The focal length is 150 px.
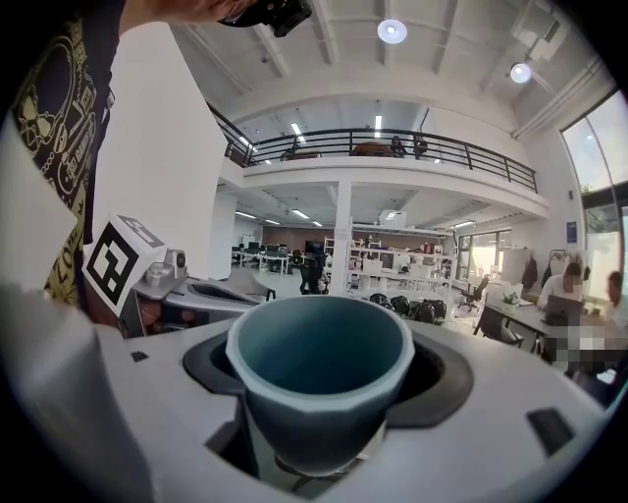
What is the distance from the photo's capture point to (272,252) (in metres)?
6.159

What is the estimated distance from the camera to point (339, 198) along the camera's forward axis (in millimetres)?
2555

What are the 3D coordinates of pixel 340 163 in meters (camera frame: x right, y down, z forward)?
(0.380, -1.510, 2.450)

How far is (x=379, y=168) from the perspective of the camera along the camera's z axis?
2.341 meters

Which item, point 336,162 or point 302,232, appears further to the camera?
point 302,232

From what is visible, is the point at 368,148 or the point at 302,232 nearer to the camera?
the point at 368,148

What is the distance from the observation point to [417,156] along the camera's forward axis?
92.02 inches

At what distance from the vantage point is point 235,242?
18.832 ft

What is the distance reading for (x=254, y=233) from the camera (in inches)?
256.01

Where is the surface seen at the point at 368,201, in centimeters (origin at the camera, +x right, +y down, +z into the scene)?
(140.1, -129.3, 398.6)

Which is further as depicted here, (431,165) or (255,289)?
(431,165)

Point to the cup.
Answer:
[321,384]

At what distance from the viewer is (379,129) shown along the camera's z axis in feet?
8.063

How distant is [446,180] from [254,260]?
7.261 metres

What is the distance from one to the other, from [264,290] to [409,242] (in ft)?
22.764

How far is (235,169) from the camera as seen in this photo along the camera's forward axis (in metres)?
2.873

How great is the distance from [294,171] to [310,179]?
398 millimetres

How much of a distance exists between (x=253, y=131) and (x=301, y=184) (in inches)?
189.35
